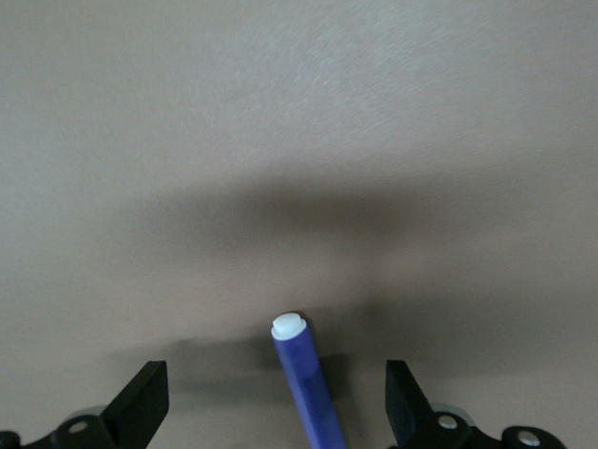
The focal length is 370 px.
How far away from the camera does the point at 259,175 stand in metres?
0.14

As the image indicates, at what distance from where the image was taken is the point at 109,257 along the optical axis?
6.19 inches

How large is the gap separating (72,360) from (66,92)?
119 mm

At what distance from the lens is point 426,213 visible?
14.1cm

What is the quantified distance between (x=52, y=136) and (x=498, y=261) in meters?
0.18

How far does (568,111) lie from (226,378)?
0.17 m

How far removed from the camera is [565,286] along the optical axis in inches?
5.64

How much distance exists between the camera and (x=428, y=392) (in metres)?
0.16

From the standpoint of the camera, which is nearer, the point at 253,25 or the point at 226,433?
the point at 253,25

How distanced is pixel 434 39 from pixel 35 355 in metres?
0.22

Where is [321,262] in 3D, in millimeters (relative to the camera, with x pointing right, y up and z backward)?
(9, -15, -150)

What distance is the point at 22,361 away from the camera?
0.17 m

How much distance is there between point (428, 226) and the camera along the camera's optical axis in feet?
0.47

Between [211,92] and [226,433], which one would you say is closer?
[211,92]

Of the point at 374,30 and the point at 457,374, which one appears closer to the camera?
the point at 374,30

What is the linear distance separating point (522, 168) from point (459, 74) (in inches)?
1.64

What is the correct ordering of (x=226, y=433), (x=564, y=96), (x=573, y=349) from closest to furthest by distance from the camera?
(x=564, y=96) → (x=573, y=349) → (x=226, y=433)

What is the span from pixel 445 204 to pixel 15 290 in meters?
0.19

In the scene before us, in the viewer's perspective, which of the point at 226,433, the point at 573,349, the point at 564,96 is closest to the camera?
the point at 564,96

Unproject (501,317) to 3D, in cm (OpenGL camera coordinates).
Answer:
(8.2, -3.8, -14.8)

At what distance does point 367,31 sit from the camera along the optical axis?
12.9cm

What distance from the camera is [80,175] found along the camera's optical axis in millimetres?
150

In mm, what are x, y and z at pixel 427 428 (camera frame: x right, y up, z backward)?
(36, -57, -101)
